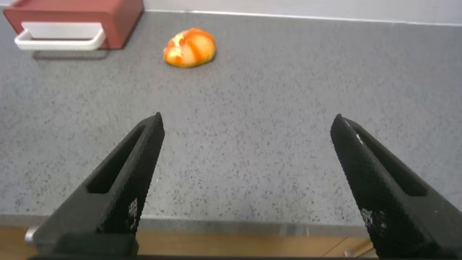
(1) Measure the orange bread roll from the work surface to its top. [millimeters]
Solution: 47
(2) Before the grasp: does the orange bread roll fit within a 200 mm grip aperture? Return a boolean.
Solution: true
